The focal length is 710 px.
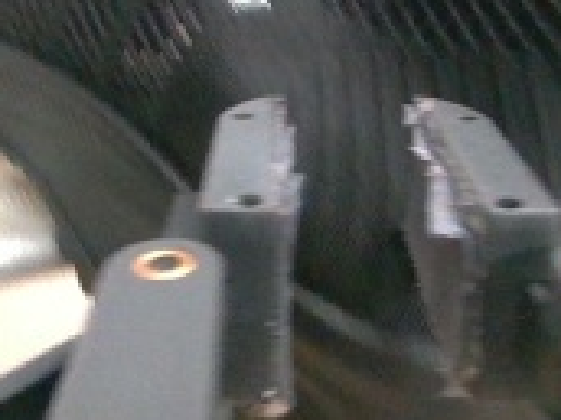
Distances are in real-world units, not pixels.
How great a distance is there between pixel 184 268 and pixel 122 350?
0.015 metres

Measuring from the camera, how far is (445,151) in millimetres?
100

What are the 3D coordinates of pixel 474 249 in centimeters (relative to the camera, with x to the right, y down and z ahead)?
(2.3, 0.5, 8.4)

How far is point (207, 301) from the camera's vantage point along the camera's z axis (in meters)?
0.068

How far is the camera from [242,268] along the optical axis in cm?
8.1

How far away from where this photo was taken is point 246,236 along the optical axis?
0.081 m

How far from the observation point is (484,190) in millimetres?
87

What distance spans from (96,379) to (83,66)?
114mm

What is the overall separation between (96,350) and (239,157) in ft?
0.127

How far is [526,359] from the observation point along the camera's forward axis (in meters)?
0.084

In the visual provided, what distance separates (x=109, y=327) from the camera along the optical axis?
0.210ft

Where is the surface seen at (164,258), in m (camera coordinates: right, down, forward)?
(-0.012, 0.005, 0.076)

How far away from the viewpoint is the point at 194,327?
0.209ft

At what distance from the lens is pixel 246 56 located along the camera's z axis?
0.470 ft

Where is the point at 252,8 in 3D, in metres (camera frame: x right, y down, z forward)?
(-0.006, -0.042, 0.144)
